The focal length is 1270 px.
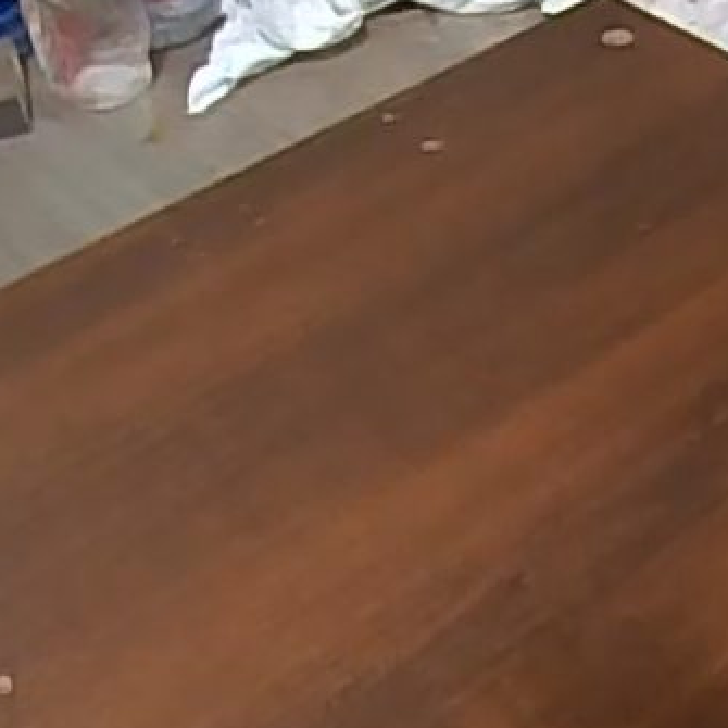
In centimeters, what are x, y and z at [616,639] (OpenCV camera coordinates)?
(7.6, 8.3, 38.1)

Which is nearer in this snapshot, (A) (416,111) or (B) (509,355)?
(B) (509,355)

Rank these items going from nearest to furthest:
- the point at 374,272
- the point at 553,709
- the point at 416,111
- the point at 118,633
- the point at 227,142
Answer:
1. the point at 553,709
2. the point at 118,633
3. the point at 374,272
4. the point at 416,111
5. the point at 227,142

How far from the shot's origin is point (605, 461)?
42.6 centimetres

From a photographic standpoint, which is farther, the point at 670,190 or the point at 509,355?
the point at 670,190

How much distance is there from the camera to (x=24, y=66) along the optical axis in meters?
0.753

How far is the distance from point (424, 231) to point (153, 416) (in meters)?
0.136

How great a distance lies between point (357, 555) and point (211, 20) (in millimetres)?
479

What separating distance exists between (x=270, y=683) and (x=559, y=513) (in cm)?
10.5

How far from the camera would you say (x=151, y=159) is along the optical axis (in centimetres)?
69.9

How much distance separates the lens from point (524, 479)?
0.426 metres

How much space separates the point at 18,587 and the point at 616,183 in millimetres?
288

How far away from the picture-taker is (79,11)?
2.353 feet

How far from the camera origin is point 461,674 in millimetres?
379

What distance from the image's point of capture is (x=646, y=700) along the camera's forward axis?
1.203 ft

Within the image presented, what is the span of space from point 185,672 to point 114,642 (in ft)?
0.092

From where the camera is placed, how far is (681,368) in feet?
1.488

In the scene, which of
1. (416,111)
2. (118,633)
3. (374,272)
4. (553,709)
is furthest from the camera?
(416,111)

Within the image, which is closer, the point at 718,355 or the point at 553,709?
the point at 553,709

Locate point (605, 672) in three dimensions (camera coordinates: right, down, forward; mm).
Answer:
(71, 91, 374)

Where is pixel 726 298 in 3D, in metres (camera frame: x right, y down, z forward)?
(0.141, -0.025, 0.482)

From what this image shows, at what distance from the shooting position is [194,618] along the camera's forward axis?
1.345 feet

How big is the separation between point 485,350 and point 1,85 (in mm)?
395
